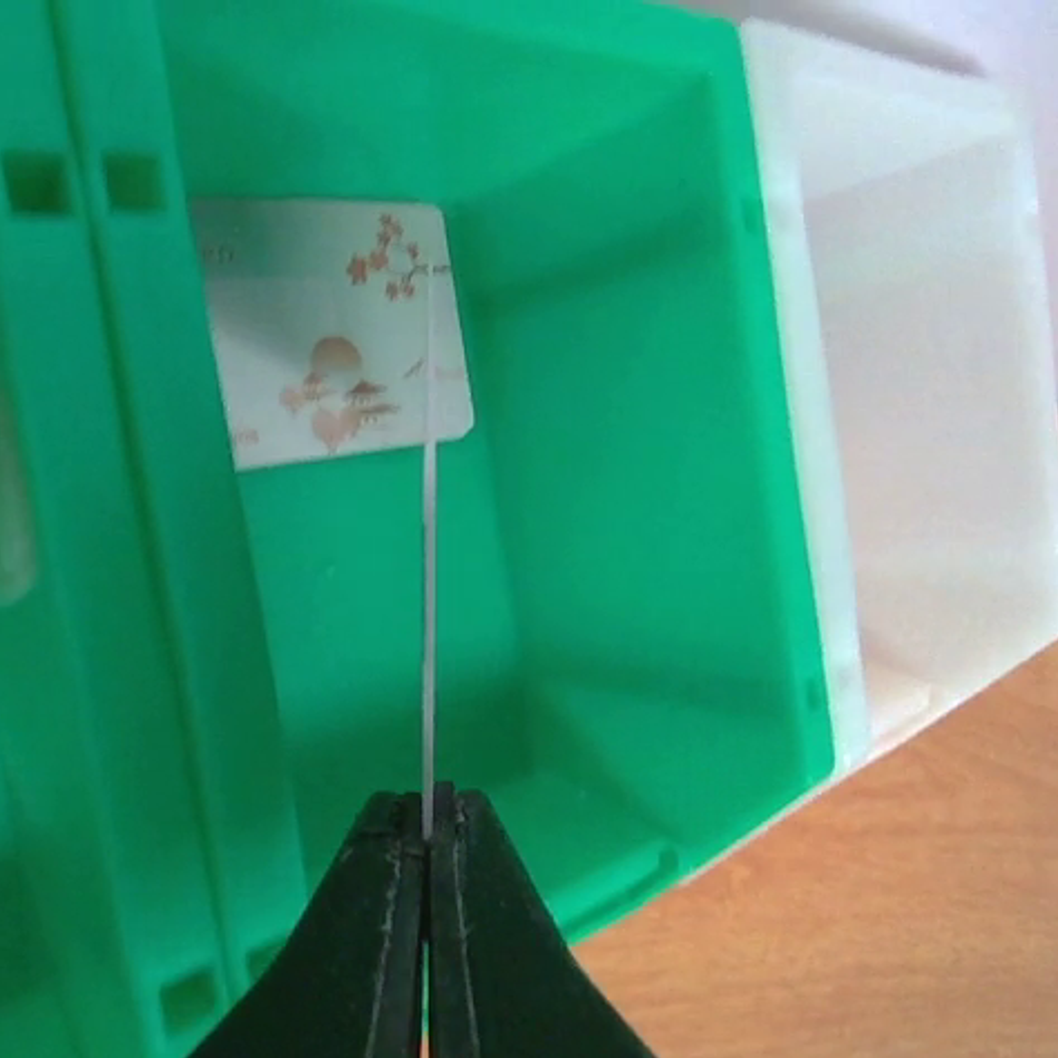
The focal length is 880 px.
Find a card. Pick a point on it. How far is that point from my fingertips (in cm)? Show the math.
Where the fingertips would meet: pixel (427, 838), depth ≈ 9.5 cm
Card: pixel (331, 302), depth ≈ 18.9 cm
Forward = object depth - fingertip depth = 18.9 - 9.5 = 9.4 cm
Right of the fingertips ≈ -2.0 cm
Down from the fingertips ≈ -8.3 cm
Distance = sqrt(forward^2 + right^2 + down^2) = sqrt(9.4^2 + (-2.0)^2 + (-8.3)^2) = 12.7 cm
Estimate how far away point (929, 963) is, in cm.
34.0
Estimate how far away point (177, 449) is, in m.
0.096
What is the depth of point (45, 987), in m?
0.153
